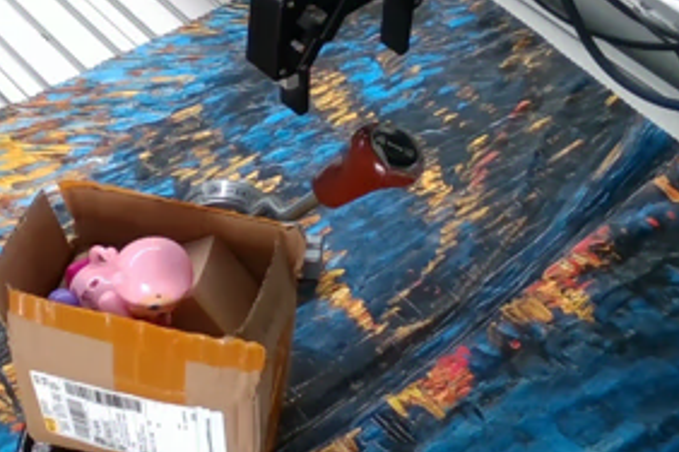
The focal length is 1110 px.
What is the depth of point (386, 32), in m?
0.760
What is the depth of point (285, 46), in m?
0.662
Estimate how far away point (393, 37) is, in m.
0.757
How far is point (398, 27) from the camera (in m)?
0.747
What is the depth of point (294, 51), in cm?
68.3
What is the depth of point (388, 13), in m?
0.747
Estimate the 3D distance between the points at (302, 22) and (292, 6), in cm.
3.5
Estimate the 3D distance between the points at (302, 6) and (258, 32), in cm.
3.8
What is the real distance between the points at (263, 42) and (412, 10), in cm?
11.5
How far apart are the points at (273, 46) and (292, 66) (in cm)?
2.9
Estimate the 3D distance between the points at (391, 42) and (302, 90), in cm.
9.4
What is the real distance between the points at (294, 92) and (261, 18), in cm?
6.5
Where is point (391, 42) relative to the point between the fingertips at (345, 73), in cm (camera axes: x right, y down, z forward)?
3.2, -2.5, 1.6
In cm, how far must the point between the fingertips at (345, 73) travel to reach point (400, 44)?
4.4
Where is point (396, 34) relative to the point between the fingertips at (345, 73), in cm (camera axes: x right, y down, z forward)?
3.4, -2.8, 0.8
